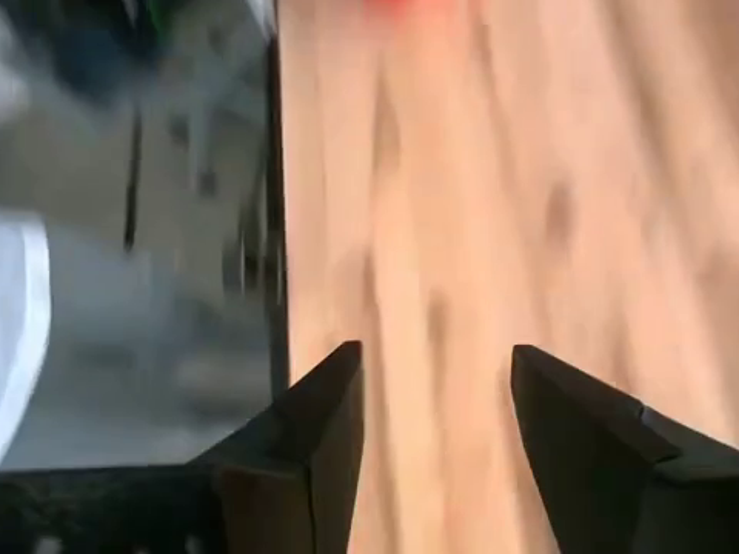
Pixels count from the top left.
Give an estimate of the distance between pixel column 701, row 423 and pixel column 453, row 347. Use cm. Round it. Around 16 centimeters.
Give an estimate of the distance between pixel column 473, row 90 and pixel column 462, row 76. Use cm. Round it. Around 2 centimeters.
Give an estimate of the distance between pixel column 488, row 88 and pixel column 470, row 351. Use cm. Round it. Around 22 centimeters.
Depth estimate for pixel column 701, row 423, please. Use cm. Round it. Roughly 28 centimeters.
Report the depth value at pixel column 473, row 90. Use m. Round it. Approximately 0.42 meters.
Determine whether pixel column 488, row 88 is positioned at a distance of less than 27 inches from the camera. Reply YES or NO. YES
